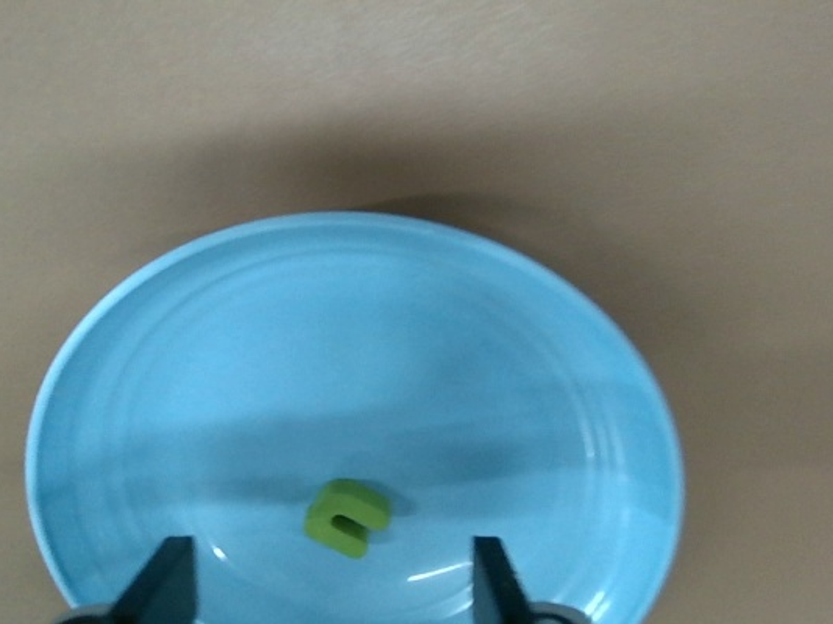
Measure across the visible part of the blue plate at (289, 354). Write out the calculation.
Real span ≈ 18.6 cm
Opposite edges: (28, 455), (677, 455)
Span in the image = 677 - 28 = 649 px
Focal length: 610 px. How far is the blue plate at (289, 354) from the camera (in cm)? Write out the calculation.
Depth = focal length * real span / span in the image = 610 * 18.6 / 649 = 17.5 cm
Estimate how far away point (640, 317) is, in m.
0.182
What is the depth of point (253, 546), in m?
0.211
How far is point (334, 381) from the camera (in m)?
0.187
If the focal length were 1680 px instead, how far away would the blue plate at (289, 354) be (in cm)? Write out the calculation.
Depth = focal length * real span / span in the image = 1680 * 18.6 / 649 = 48.1 cm
